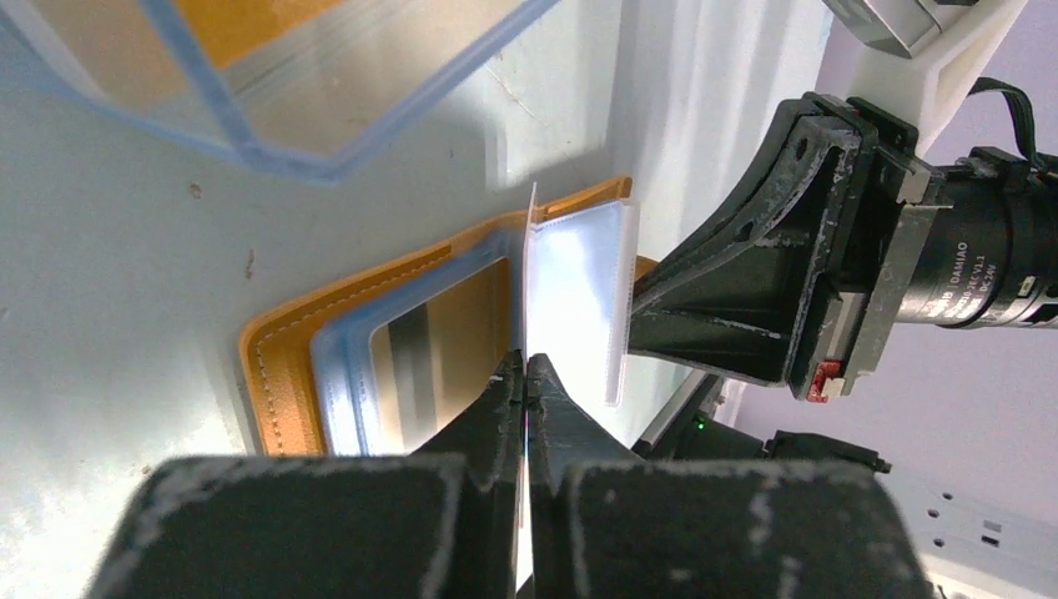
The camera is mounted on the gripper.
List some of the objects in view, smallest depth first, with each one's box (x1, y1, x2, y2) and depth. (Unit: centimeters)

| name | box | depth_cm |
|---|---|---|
| clear plastic container | [0, 0, 556, 181] | 10.2 |
| brown leather wallet | [240, 177, 631, 455] | 11.3 |
| clear plastic container | [309, 200, 638, 455] | 14.1 |

